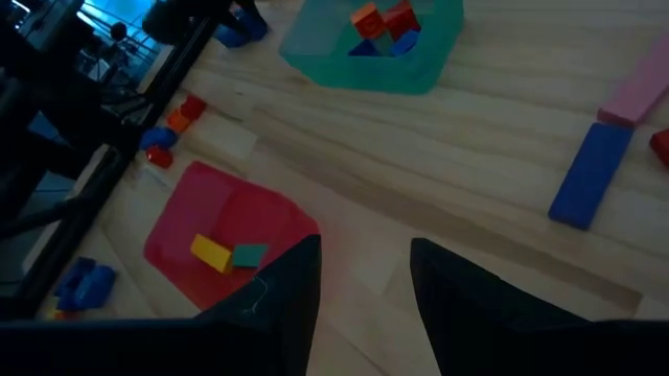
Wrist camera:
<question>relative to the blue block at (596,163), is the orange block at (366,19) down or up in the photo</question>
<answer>up</answer>
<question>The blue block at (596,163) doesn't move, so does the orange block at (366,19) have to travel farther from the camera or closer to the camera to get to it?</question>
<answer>closer</answer>
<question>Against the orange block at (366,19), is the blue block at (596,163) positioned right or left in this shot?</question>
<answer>right</answer>
